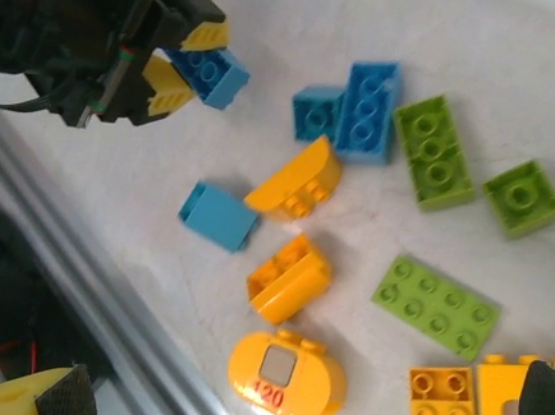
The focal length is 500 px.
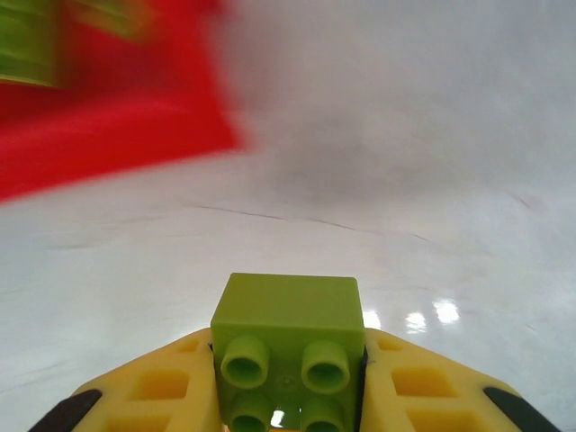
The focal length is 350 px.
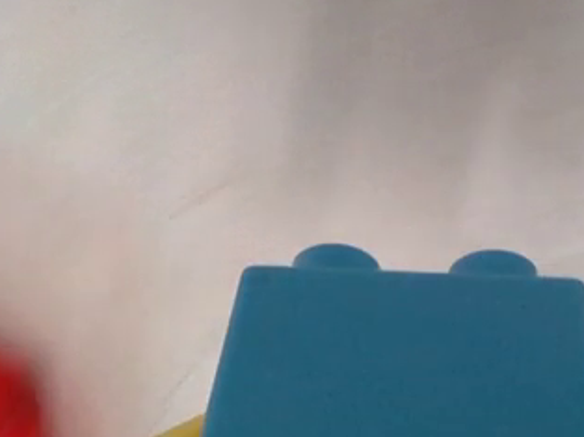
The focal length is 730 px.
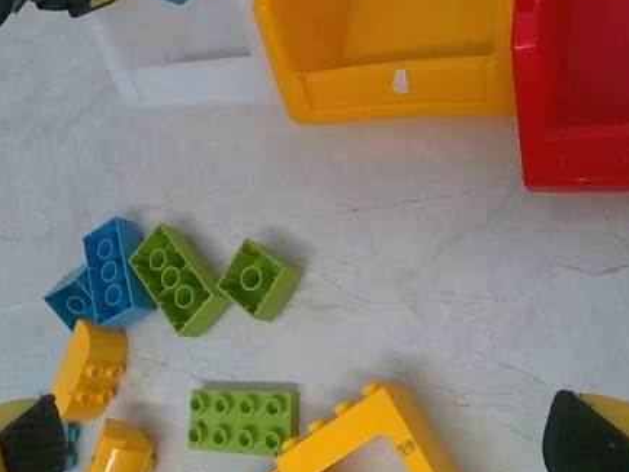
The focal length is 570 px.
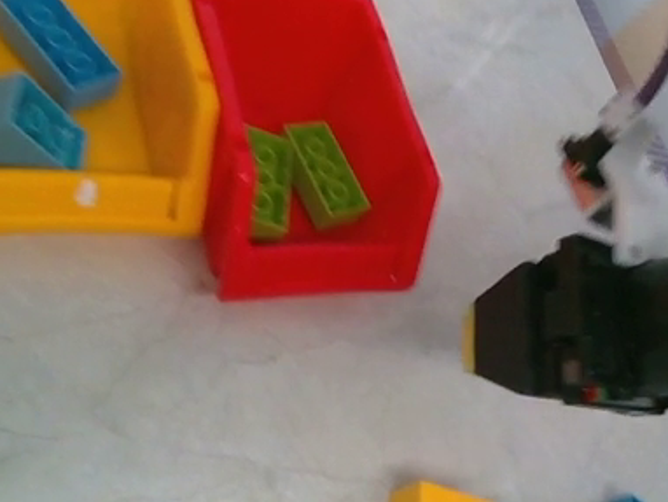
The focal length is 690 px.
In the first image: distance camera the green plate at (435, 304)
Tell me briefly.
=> Around 27.2 cm.
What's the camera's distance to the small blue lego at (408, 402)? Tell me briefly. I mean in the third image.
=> I'd say 5.8 cm.
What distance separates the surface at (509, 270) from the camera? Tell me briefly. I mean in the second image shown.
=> Estimated at 14.5 cm.
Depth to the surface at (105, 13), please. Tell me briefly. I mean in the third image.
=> 16.7 cm.
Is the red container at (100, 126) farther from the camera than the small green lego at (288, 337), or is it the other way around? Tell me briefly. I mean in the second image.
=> I'd go with the red container.
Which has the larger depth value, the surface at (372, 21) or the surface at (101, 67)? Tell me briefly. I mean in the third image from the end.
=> The surface at (101, 67) is the farther one.
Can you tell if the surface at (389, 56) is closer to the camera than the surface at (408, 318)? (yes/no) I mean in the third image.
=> no
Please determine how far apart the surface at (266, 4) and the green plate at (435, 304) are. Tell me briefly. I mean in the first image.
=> That's roughly 26.9 cm.
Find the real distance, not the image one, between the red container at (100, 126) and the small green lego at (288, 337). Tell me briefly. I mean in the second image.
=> About 8.2 cm.
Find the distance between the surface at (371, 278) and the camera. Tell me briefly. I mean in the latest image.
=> Estimated at 38.5 cm.
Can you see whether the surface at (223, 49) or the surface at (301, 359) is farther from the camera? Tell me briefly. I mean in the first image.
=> I'd go with the surface at (223, 49).
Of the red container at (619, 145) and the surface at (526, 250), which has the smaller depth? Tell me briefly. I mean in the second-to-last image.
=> That's the red container at (619, 145).
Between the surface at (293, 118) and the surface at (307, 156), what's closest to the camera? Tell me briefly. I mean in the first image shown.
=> The nearer one is the surface at (307, 156).
